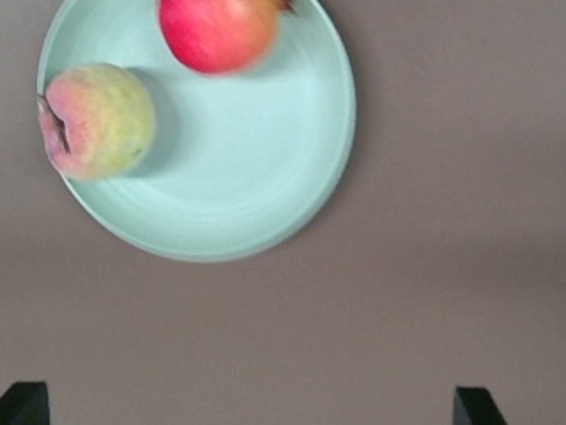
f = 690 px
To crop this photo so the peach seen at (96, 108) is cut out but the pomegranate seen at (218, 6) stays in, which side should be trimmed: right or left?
left

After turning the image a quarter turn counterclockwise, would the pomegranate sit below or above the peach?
above

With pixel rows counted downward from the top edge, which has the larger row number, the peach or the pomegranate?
the peach

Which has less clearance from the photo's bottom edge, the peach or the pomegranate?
the peach

